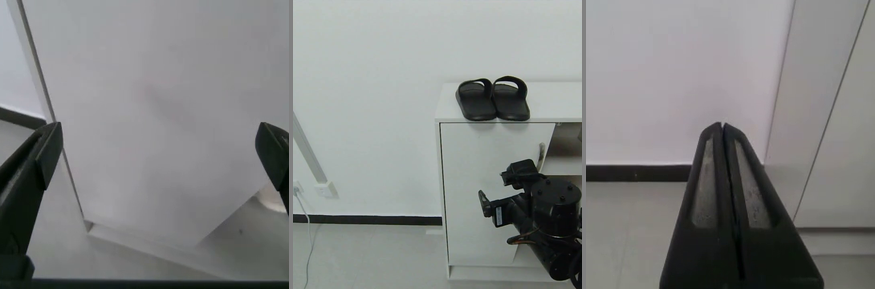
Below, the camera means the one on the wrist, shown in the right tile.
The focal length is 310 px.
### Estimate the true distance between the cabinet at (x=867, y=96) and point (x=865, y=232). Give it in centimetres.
56.4 cm.

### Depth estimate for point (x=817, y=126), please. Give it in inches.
23.8 in.

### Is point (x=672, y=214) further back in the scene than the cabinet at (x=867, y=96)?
Yes.

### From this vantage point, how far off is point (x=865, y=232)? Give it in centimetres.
96.0 cm.

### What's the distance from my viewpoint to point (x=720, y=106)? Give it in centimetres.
85.9 cm.

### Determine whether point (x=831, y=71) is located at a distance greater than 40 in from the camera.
No.

